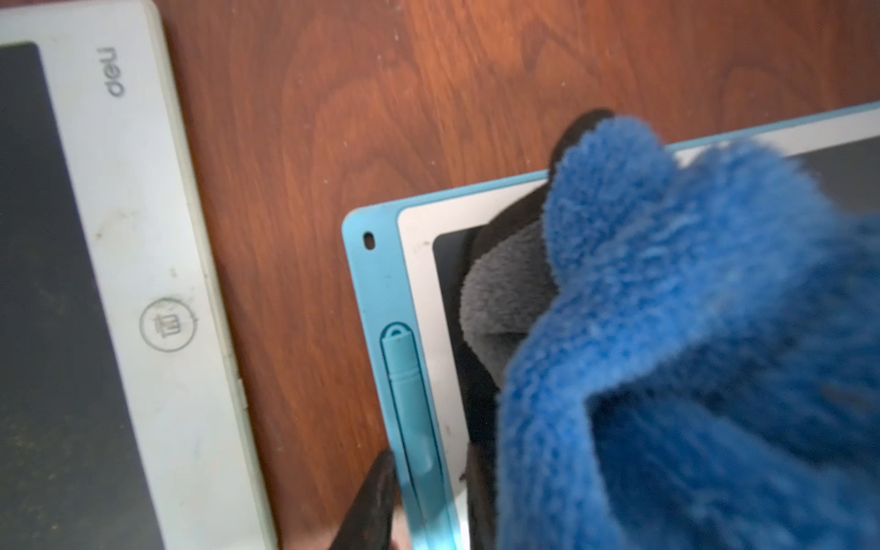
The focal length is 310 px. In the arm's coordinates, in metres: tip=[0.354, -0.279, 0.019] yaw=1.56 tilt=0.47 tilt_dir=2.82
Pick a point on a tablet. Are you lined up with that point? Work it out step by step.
Tablet: pixel (413, 266)
Spot straight below the gripper: (432, 454)
Offset right in the picture ≈ -0.006 m
Offset up in the picture ≈ 0.055 m
Picture right, in the arm's axes = (cos(yaw), sin(yaw)) = (cos(1.56), sin(1.56)) = (0.011, 1.000)
Picture up, in the arm's axes = (-sin(yaw), cos(yaw)) = (-1.000, 0.011)
Move = offset right × picture right + offset up × picture up = -0.006 × (0.011, 1.000) + 0.055 × (-1.000, 0.011) = (-0.055, -0.005) m
New position = tip + move = (0.354, -0.279) + (-0.055, -0.005) = (0.299, -0.284) m
Length of the move = √((-0.055)² + (-0.005)²) = 0.055 m
Lined up (within 0.02 m)? 0.055 ≥ 0.02, so no
